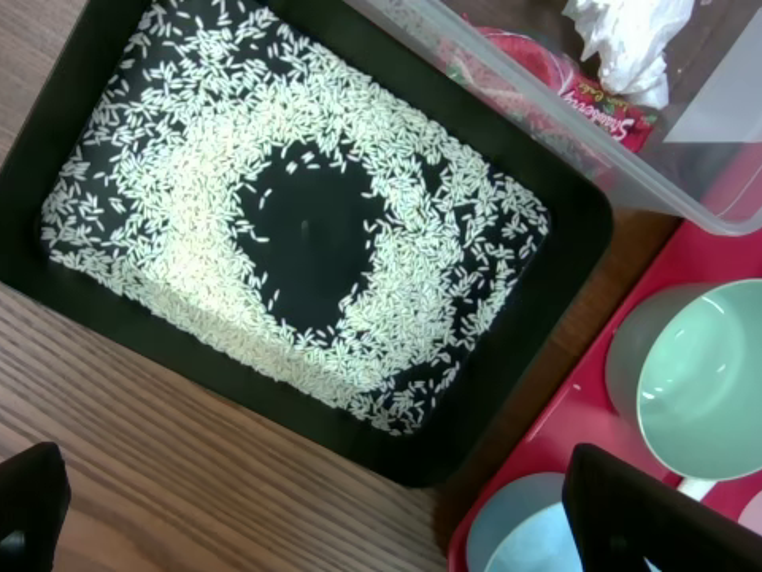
How far apart are the jaw tips and the white tissue?
approximately 268 millimetres
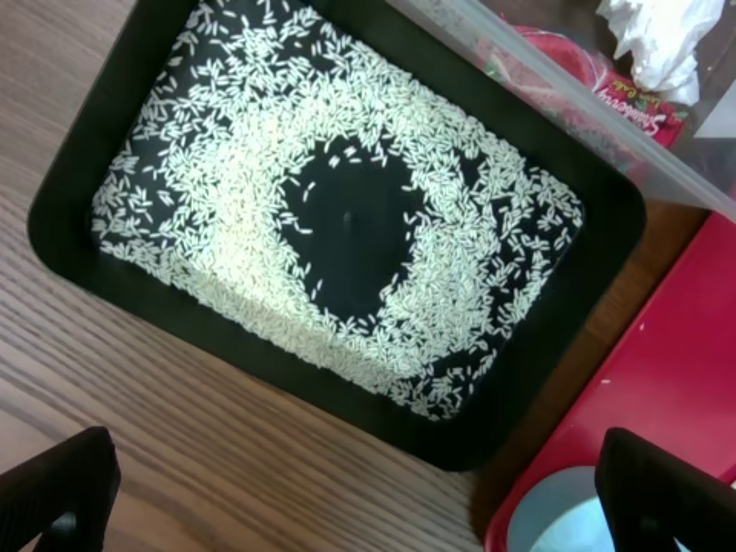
How far apart are the jaw tips and the white tissue at (658, 28)?
approximately 267 millimetres
